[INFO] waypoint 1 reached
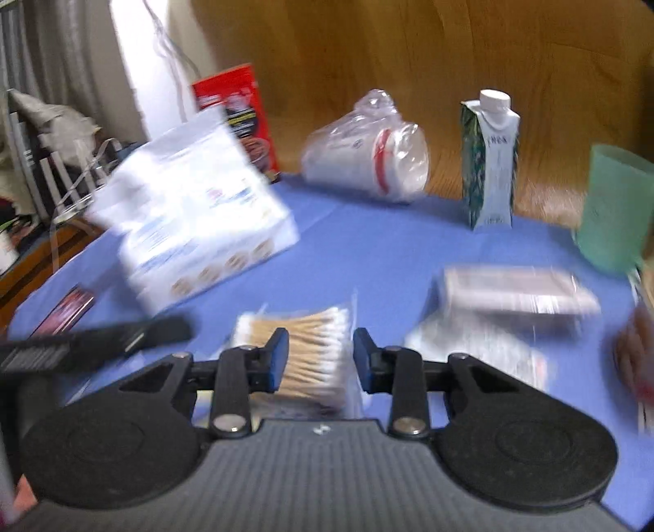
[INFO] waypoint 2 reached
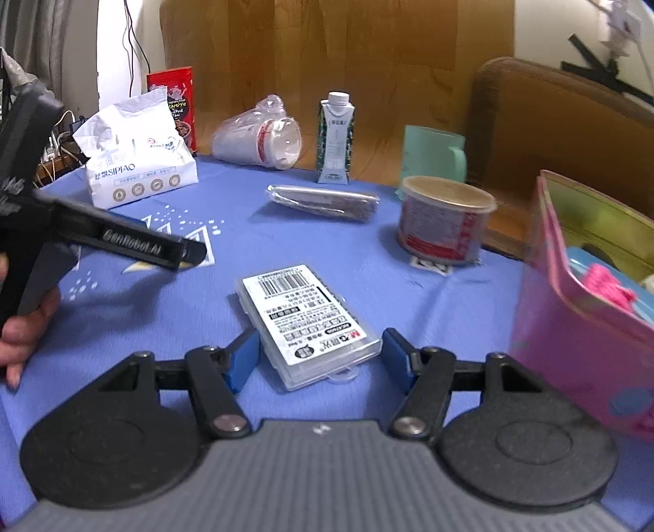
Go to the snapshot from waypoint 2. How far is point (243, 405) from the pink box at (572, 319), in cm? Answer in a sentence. They're about 15.3 cm apart.
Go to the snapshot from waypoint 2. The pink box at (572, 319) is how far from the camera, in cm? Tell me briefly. Roughly 9.8 cm from the viewpoint.
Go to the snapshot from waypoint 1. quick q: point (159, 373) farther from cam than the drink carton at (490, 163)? no
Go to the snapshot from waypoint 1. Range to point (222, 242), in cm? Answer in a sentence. It's 24.5 cm away.
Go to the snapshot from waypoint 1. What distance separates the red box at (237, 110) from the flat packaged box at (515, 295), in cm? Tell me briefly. About 38.8 cm.
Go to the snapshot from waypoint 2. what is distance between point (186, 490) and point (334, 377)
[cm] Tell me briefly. Looks like 9.7 cm.
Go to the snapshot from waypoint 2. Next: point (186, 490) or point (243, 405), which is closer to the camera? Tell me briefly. Closer: point (186, 490)
